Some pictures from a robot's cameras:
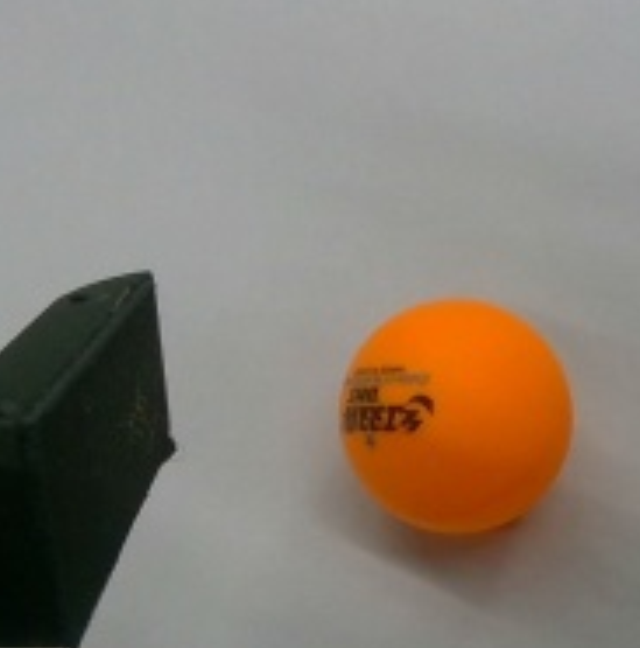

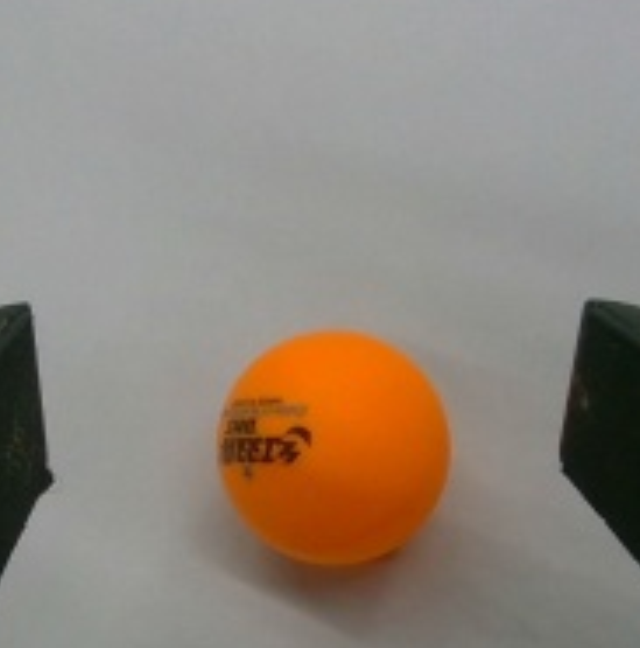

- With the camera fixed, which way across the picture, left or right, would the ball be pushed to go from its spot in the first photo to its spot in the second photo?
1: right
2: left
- 2
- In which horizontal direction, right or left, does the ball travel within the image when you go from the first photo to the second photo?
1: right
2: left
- 2
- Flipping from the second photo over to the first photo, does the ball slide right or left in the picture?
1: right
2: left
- 1
